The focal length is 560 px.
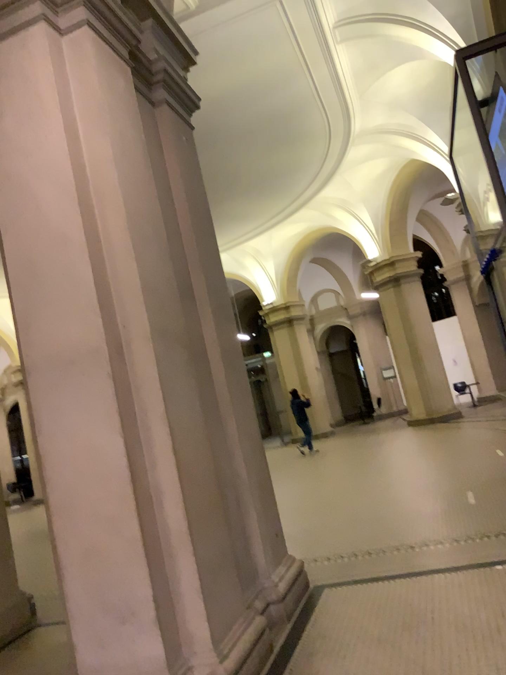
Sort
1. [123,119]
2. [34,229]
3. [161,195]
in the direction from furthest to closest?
[161,195] > [123,119] > [34,229]

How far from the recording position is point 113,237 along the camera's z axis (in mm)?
3248

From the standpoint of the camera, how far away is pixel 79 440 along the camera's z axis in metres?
3.05

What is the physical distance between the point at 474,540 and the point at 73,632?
3.28m

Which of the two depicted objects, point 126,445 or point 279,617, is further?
point 279,617

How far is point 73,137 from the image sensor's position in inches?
128

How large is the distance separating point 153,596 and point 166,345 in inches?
53.0

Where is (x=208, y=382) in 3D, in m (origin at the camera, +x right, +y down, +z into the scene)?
(-0.30, 0.36, 3.92)

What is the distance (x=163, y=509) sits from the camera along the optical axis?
118 inches

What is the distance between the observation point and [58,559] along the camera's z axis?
3.07 meters

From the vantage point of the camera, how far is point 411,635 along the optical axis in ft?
10.7

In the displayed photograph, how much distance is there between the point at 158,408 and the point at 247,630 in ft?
4.38

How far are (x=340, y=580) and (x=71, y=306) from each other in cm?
297

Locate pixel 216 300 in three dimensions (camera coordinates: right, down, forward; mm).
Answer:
(-277, -230, 4375)

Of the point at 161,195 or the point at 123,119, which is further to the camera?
the point at 161,195

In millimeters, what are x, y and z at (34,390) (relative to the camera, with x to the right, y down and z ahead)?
(-1221, 337, 3158)

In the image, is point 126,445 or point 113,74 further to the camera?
point 113,74

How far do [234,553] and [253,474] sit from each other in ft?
2.59

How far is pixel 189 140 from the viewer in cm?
477

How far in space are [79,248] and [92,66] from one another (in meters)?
1.16

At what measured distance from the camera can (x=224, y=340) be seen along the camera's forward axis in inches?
169

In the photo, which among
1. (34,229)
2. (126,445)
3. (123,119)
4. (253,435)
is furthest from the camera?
(253,435)

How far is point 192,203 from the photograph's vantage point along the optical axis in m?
4.43
